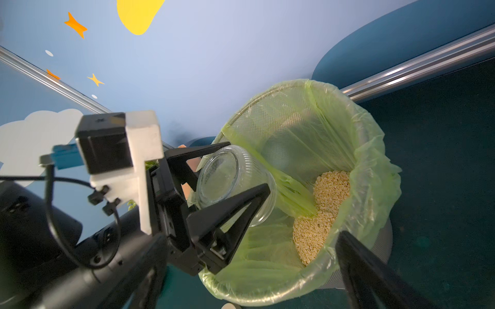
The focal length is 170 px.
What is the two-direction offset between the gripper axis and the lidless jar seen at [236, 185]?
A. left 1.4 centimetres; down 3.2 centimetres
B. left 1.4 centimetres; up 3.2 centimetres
A.
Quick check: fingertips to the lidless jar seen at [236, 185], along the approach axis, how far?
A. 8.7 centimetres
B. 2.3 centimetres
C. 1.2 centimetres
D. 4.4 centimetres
A.
